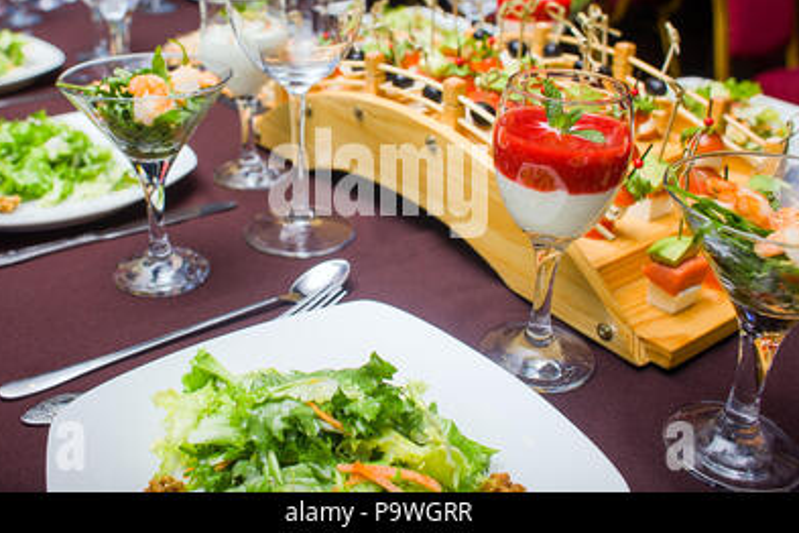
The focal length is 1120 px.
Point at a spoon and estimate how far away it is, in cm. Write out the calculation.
Location: (295, 293)
Edge pixels: (3, 395), (348, 269)
Span in the image = sqrt((348 - 3)^2 + (395 - 269)^2) = 367 px
True span ≈ 20.3 cm
Depth = focal length * true span / span in the image = 1120 * 20.3 / 367 = 62.0 cm
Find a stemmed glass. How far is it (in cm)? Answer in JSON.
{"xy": [295, 33], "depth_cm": 66.5}
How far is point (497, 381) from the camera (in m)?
0.517
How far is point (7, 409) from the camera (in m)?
0.527
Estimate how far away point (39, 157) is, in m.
0.708
